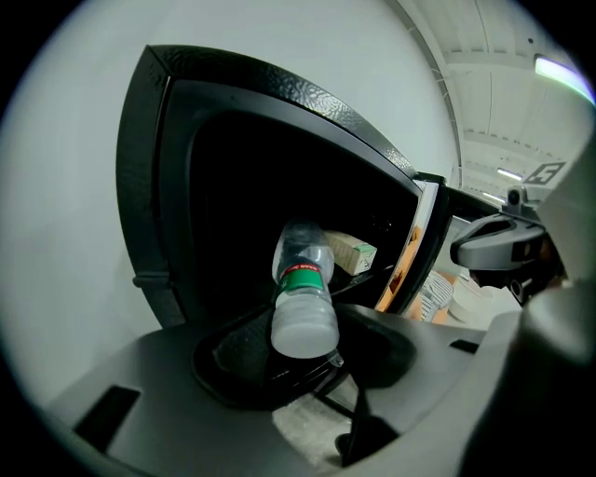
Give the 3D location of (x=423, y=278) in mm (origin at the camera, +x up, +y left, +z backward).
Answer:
(-85, -244, -220)

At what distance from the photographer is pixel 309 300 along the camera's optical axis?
0.083m

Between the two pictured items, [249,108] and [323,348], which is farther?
[323,348]

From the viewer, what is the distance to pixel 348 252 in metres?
0.204

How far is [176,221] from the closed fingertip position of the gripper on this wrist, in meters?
0.105

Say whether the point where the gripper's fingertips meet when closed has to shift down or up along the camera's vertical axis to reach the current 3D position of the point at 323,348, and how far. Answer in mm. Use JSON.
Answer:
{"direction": "down", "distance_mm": 20}

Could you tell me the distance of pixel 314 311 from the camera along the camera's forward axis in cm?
7.6

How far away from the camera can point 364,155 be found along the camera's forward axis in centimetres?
10.0

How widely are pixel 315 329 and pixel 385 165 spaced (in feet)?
0.499

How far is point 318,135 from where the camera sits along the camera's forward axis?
74 millimetres

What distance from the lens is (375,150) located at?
105 millimetres

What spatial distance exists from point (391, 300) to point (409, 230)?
157 millimetres

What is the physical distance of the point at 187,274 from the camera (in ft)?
0.198

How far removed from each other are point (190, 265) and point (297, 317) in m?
0.063

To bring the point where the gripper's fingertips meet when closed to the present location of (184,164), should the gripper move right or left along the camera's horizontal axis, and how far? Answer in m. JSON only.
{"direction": "left", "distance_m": 0.056}

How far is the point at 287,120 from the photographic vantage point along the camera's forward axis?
0.201 ft

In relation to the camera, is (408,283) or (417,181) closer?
(417,181)

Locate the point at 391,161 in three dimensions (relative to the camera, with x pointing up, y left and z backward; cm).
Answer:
(7.8, -9.7, -12.4)

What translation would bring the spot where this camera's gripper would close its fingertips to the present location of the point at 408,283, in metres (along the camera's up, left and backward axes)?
(-0.044, -0.208, -0.123)

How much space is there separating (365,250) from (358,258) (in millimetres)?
18

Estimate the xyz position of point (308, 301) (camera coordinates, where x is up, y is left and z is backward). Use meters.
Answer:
(-0.041, -0.005, -0.082)

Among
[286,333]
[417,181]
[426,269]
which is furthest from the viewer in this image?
[426,269]

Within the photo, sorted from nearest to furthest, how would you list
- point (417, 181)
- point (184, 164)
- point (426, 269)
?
point (184, 164)
point (417, 181)
point (426, 269)

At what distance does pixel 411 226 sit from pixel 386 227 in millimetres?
50

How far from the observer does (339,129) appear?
0.260ft
